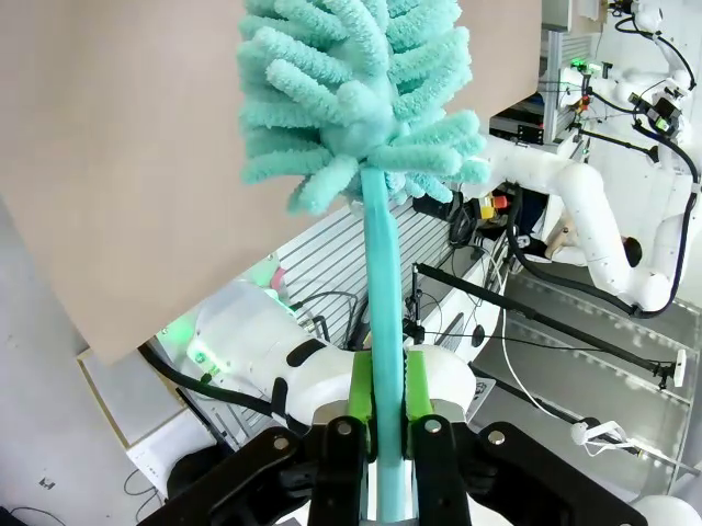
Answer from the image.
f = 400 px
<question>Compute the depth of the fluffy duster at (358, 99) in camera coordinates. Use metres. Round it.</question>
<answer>0.10 m</answer>
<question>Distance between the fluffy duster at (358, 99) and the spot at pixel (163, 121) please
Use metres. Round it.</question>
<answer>0.28 m</answer>
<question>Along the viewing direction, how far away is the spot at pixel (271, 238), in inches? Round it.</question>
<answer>18 in</answer>
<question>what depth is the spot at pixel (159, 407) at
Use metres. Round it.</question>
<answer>0.96 m</answer>
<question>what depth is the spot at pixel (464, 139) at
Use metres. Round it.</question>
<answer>0.12 m</answer>
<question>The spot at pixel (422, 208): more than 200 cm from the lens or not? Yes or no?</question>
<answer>No</answer>
